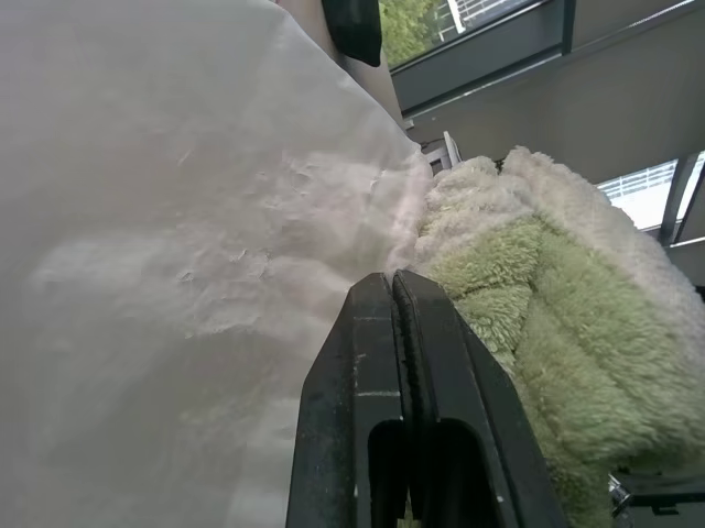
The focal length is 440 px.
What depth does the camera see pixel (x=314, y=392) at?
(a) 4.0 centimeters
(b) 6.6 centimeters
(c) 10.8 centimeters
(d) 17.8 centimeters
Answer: (b) 6.6 centimeters
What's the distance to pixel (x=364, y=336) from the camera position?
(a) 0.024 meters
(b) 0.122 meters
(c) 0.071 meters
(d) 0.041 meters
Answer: (c) 0.071 meters
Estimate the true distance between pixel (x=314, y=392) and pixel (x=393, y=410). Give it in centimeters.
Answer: 1.3 centimeters
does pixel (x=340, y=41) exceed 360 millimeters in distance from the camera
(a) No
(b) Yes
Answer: (b) Yes
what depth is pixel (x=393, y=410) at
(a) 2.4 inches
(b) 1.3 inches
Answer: (a) 2.4 inches
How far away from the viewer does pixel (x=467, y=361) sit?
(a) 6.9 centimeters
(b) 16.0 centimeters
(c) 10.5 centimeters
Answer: (a) 6.9 centimeters
